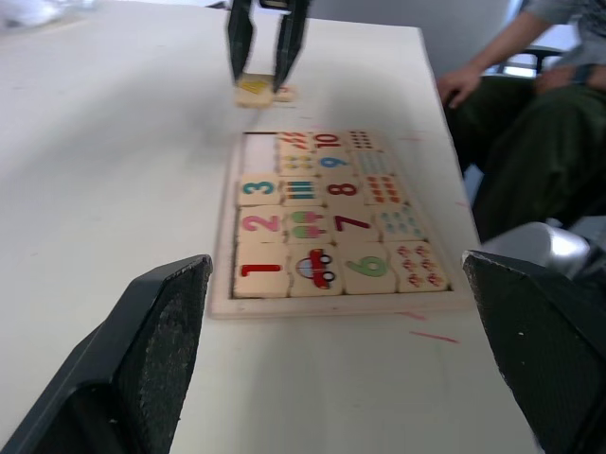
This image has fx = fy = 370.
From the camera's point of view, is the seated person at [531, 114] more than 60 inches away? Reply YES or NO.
NO
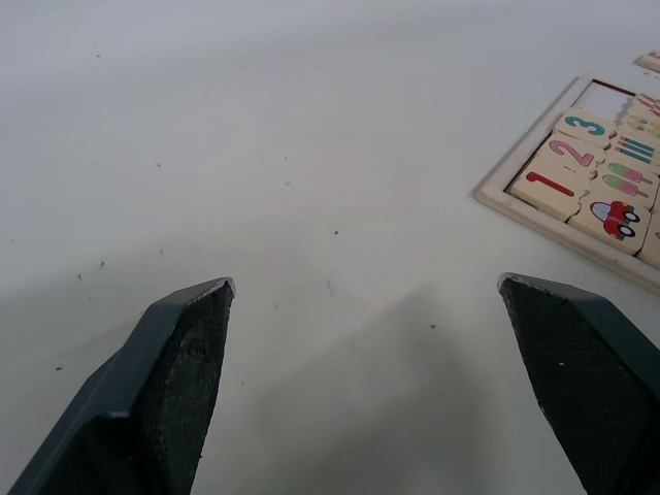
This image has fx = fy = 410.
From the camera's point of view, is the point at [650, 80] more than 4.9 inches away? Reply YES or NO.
YES
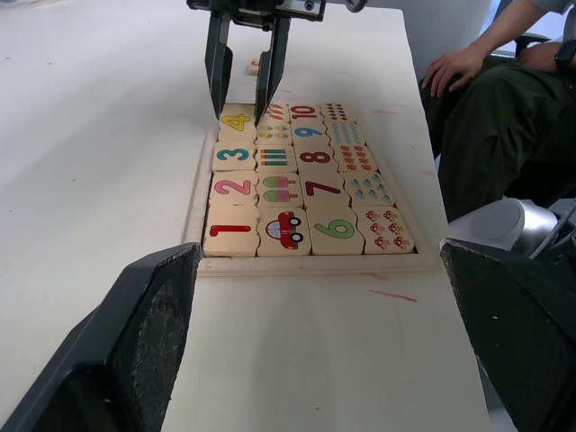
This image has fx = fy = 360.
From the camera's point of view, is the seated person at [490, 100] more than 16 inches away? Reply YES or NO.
YES
